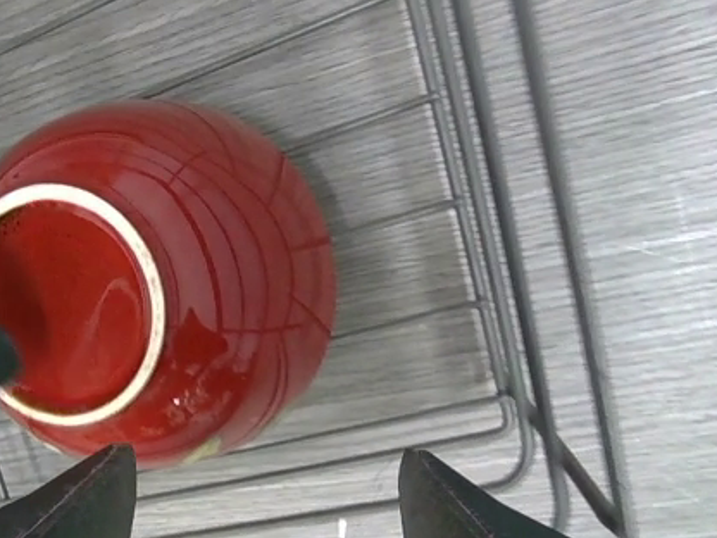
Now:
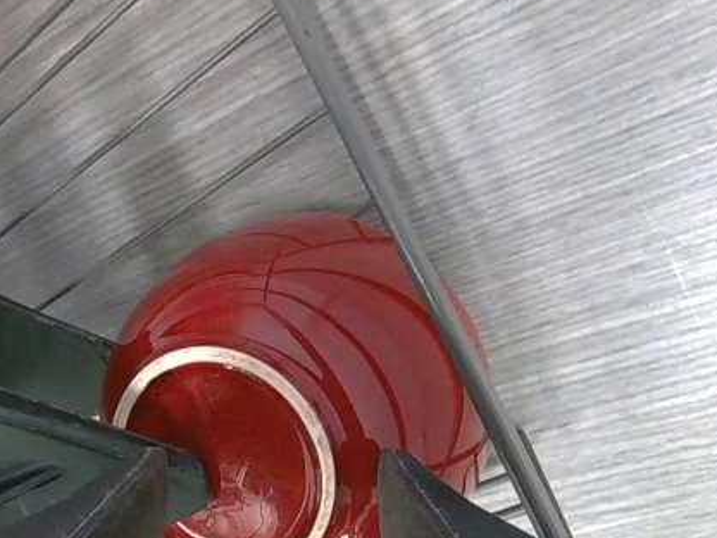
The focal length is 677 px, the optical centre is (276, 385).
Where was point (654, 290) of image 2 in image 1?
[654, 223]
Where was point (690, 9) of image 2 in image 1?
out of view
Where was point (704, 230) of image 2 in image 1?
[709, 168]
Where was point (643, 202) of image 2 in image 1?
[658, 135]
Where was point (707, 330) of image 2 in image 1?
[697, 267]
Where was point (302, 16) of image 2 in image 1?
out of view
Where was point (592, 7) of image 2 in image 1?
out of view
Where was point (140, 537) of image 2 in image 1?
on the gripper
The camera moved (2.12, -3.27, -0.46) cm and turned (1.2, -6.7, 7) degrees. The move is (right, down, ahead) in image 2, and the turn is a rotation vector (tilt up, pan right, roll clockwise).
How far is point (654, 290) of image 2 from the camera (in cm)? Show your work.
In image 1: (654, 223)
Lens distortion: small
Corrected for the turn = (654, 223) rotated by (-1.2, 6.7, -7) degrees = (739, 173)
Disparity in y = 173 − 290 = -117 px
Pixels from centre = 173 − 385 = -212 px
Depth = (focal length × move down − pixels from centre × move ahead) ÷ disparity = (677 × (-3.27) − (-212) × (-0.46)) ÷ (-117) = (-2213.79 − 97.52) ÷ (-117) = -2311.31 ÷ (-117) = 19.8 cm
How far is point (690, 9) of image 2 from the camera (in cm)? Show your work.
In image 1: out of view, so can't triangulate
Depth ≈ 17.5 cm
